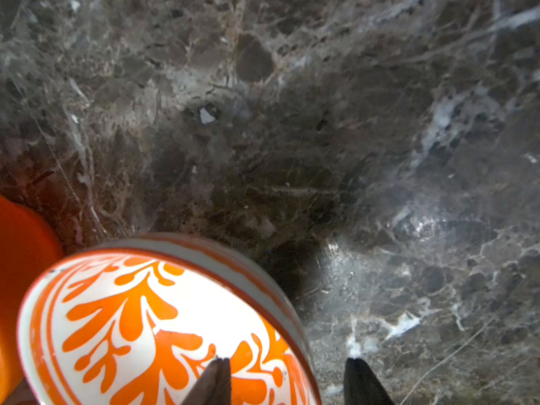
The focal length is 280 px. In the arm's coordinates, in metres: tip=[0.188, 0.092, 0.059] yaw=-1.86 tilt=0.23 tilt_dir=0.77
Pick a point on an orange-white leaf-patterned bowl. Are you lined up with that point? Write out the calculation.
Orange-white leaf-patterned bowl: pixel (155, 342)
Going straight down, the gripper lands at: (305, 277)
Error right in the image ~ -0.074 m
Error up in the image ~ -0.031 m
Image right, in the arm's axes = (cos(yaw), sin(yaw)) = (cos(-1.86), sin(-1.86)) = (-0.285, -0.958)
Image up, in the arm's axes = (-sin(yaw), cos(yaw)) = (0.958, -0.285)
Move = error right * image right + error up * image up = -0.074 * (-0.285, -0.958) + (-0.031) * (0.958, -0.285) = (-0.009, 0.080) m
Goal = tip + move = (0.188, 0.092) + (-0.009, 0.080) = (0.179, 0.172) m
Length of the move = sqrt((-0.009)**2 + 0.080**2) = 0.081 m
Lined up (within 0.02 m)? 0.081 >= 0.02, so no
